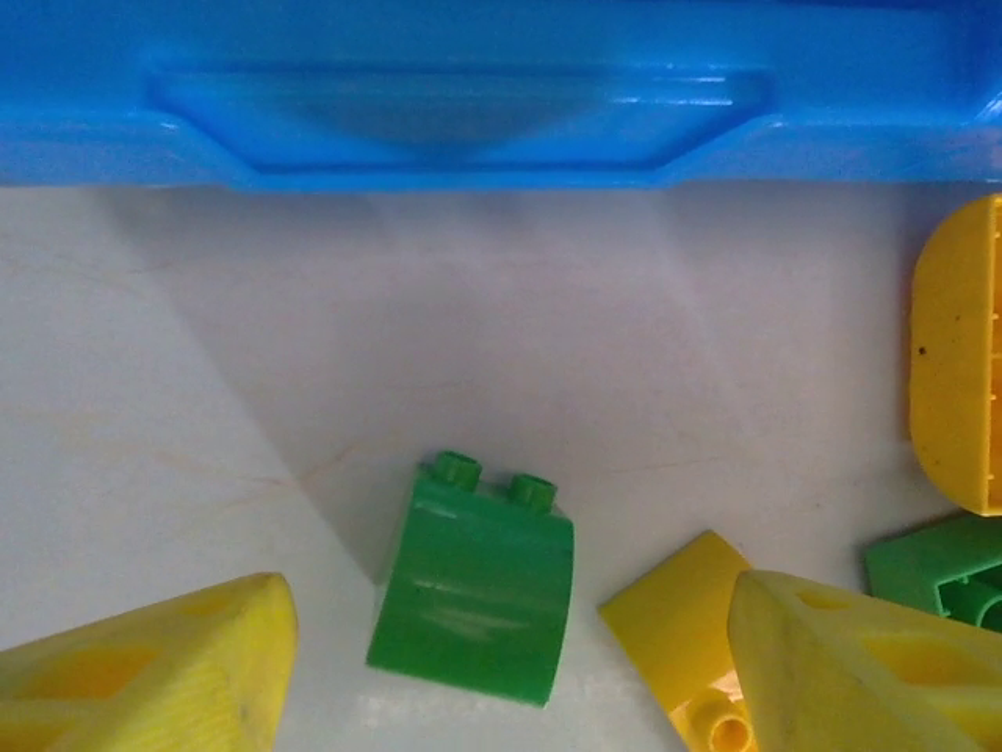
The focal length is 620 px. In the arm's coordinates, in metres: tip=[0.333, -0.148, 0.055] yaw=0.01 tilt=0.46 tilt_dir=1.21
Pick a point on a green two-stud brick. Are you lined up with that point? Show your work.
Green two-stud brick: at (472, 582)
Where the gripper would land: (500, 579)
Error right in the image ≈ -0.005 m
Error up in the image ≈ 0.000 m
Image right, in the arm's axes = (cos(yaw), sin(yaw)) = (cos(0.01), sin(0.01)) = (1.000, 0.010)
Image up, in the arm's axes = (-sin(yaw), cos(yaw)) = (-0.010, 1.000)
Move = error right × image right + error up × image up = -0.005 × (1.000, 0.010) + 0.000 × (-0.010, 1.000) = (-0.005, 0.000) m
Goal = tip + move = (0.333, -0.148) + (-0.005, 0.000) = (0.328, -0.148) m
Length of the move = √((-0.005)² + 0.000²) = 0.005 m
Lined up (within 0.02 m)? 0.005 < 0.02, so yes
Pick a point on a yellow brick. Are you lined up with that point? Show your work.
Yellow brick: at (681, 602)
Where the gripper would land: (500, 579)
Error right in the image ≈ 0.041 m
Error up in the image ≈ -0.014 m
Image right, in the arm's axes = (cos(yaw), sin(yaw)) = (cos(0.01), sin(0.01)) = (1.000, 0.010)
Image up, in the arm's axes = (-sin(yaw), cos(yaw)) = (-0.010, 1.000)
Move = error right × image right + error up × image up = 0.041 × (1.000, 0.010) + (-0.014) × (-0.010, 1.000) = (0.041, -0.014) m
Goal = tip + move = (0.333, -0.148) + (0.041, -0.014) = (0.374, -0.162) m
Length of the move = √(0.041² + (-0.014)²) = 0.043 m
Lined up (within 0.02 m)? 0.043 ≥ 0.02, so no
